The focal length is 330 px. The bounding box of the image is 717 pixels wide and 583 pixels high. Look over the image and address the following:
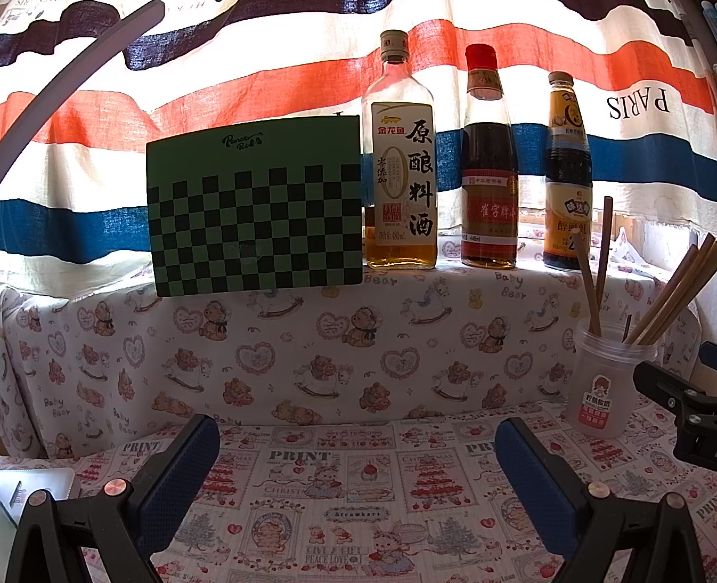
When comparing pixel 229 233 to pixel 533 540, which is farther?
pixel 229 233

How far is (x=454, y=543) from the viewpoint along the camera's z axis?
15.7 cm

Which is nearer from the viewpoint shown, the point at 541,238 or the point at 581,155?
the point at 581,155

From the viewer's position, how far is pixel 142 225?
287 mm

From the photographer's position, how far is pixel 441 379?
30.6 cm

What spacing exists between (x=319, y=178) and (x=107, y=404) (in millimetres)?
332

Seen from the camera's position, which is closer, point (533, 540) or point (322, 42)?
point (533, 540)

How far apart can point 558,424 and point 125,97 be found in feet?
1.845

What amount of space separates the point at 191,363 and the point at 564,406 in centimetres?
40.2

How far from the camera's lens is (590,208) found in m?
0.296

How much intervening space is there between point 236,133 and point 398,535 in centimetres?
30.6

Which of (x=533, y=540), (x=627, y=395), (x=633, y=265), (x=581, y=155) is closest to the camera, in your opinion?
(x=533, y=540)

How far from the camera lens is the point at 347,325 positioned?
0.285 m

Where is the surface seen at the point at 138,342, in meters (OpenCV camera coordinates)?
(-0.213, 0.045, 0.263)

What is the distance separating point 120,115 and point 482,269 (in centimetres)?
40.0

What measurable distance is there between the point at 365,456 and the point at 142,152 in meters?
0.367

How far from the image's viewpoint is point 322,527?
177mm

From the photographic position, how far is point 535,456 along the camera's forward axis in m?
0.073

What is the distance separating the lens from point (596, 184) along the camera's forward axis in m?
0.350

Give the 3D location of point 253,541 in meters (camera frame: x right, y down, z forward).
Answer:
(-0.069, 0.161, 0.160)

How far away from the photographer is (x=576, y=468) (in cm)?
20.5

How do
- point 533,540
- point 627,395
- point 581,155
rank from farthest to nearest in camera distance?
point 581,155, point 627,395, point 533,540

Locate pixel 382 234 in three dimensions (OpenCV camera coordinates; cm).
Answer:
(2.2, -5.3, 30.1)
